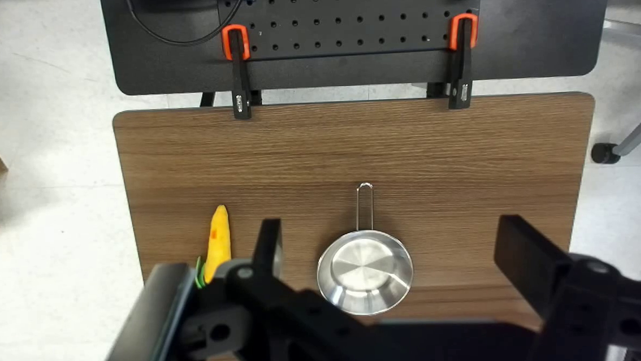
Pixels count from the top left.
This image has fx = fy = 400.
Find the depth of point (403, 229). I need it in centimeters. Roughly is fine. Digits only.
57
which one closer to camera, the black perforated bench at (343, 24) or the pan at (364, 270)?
black perforated bench
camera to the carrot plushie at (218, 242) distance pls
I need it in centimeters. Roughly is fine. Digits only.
52
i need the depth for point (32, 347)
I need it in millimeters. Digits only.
1527
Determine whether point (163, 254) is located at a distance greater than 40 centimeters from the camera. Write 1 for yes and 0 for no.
1
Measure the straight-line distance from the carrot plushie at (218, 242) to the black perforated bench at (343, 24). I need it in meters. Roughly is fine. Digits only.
0.31
